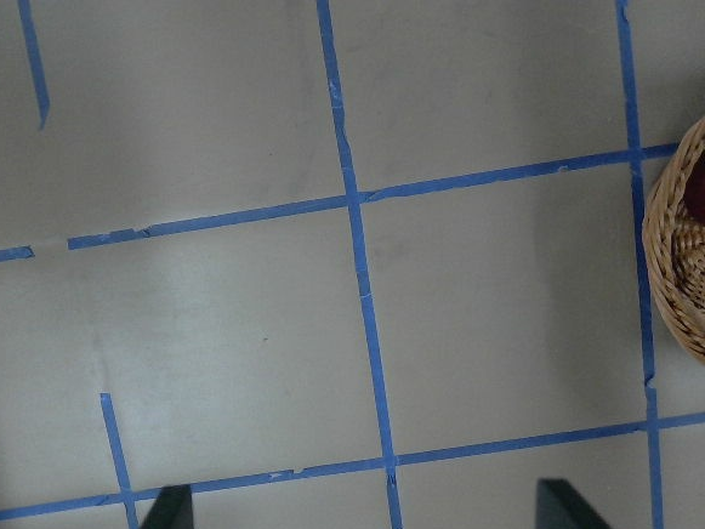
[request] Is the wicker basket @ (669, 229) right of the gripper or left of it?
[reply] Right
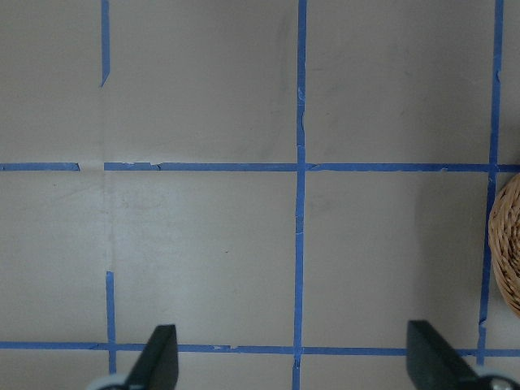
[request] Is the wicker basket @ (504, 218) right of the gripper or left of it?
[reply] Right
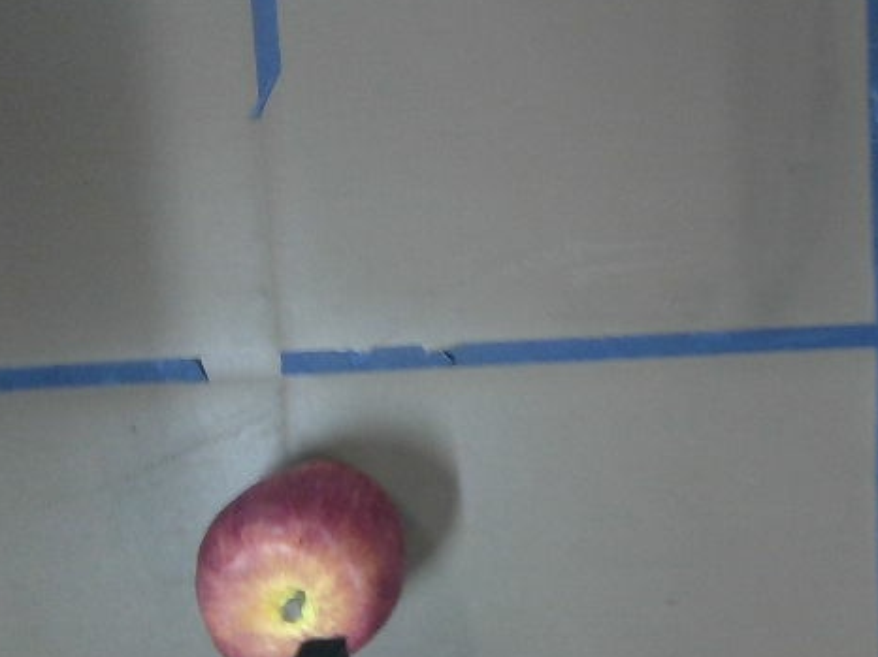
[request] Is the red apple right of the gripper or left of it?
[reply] Left
